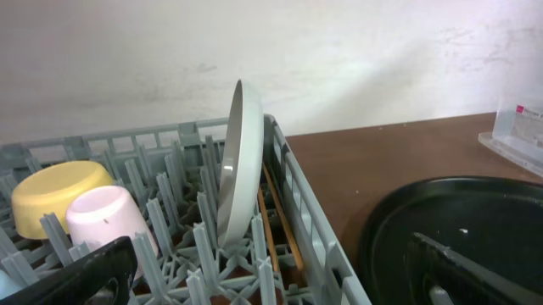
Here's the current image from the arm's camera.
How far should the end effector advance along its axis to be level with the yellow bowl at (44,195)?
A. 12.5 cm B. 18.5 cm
B.
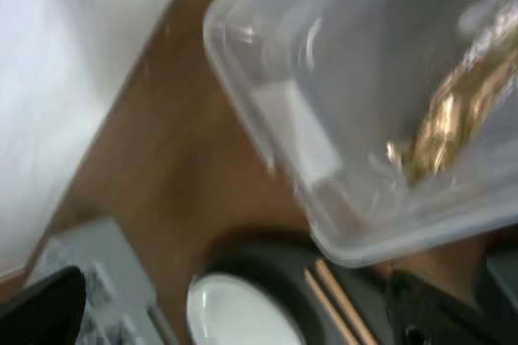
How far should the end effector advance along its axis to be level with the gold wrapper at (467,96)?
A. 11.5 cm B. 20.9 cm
A.
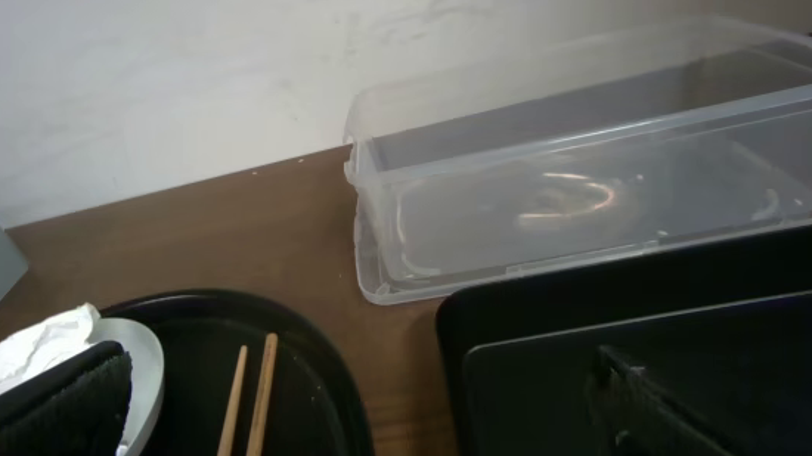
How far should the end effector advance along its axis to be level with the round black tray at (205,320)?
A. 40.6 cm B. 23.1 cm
B.
